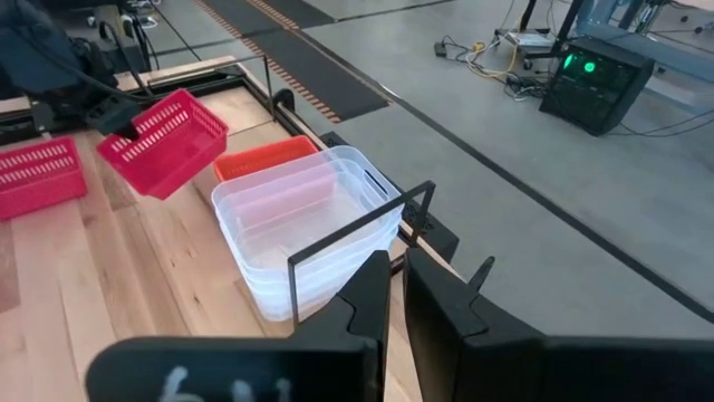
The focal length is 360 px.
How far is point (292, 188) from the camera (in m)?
0.49
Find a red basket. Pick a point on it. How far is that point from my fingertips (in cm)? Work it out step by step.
Where the fingertips would meet: at (396, 264), depth ≈ 10.9 cm
Red basket: at (157, 161), depth ≈ 53.8 cm
Ahead = object depth − fingertip depth = 53.8 − 10.9 = 42.9 cm
Right of the fingertips ≈ -31.7 cm
Down from the fingertips ≈ -8.1 cm
Total distance = √(ahead² + right² + down²) = √(42.9² + (-31.7)² + (-8.1)²) = 54.0 cm
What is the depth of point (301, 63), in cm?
296.8
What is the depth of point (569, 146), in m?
2.36
